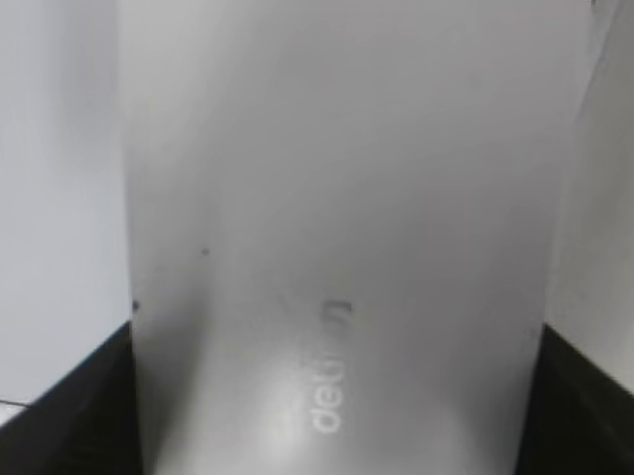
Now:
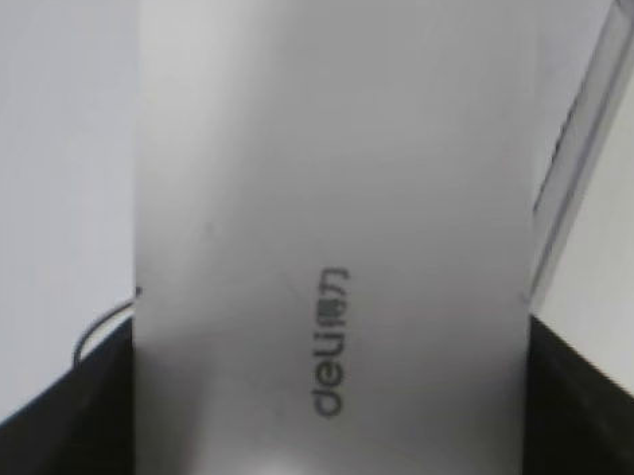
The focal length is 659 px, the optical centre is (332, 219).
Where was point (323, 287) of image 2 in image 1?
moved
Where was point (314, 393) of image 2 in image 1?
moved
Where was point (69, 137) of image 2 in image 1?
out of view
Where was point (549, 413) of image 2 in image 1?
on the gripper
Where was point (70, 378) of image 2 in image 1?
on the gripper
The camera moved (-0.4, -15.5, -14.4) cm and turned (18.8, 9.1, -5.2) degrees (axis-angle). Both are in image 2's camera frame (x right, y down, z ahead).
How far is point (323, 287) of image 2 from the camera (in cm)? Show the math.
In image 1: it moved, so can't triangulate
Estimated depth ~ 9.2 cm
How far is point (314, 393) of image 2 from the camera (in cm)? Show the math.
In image 1: it moved, so can't triangulate
Estimated depth ~ 9.4 cm
